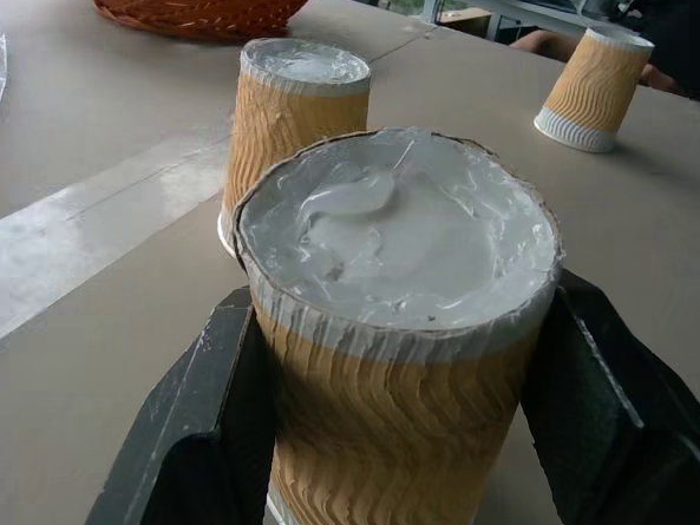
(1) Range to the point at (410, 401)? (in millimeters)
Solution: 65 millimeters.
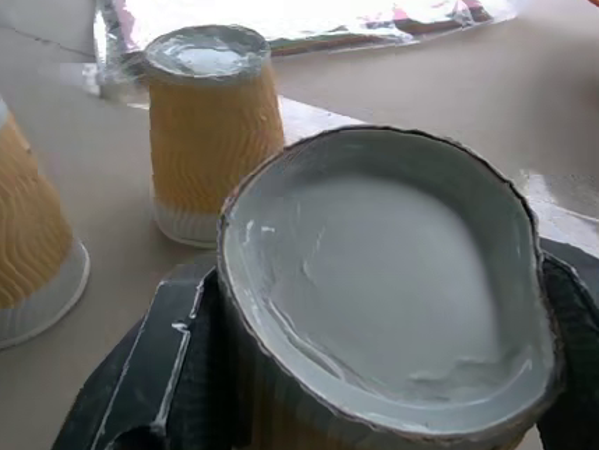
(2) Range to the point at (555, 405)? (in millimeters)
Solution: 75 millimeters.
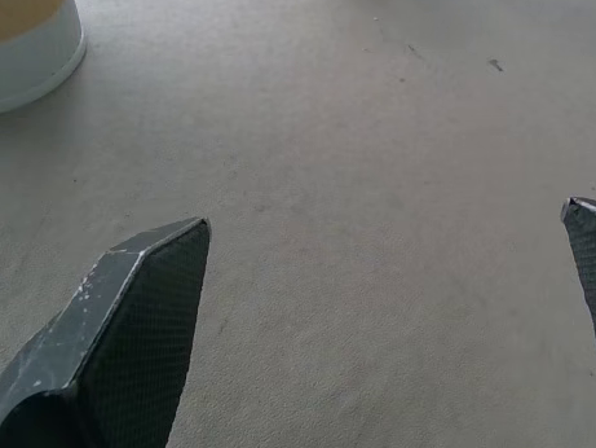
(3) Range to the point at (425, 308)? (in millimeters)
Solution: 140 millimeters.
